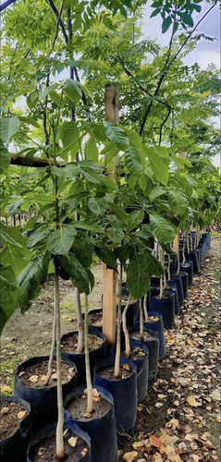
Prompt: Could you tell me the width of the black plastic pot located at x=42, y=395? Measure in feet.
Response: 1.0 ft

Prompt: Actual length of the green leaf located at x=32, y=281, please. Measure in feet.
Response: 0.7 ft

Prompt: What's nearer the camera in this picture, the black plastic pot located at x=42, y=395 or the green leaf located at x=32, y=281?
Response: the green leaf

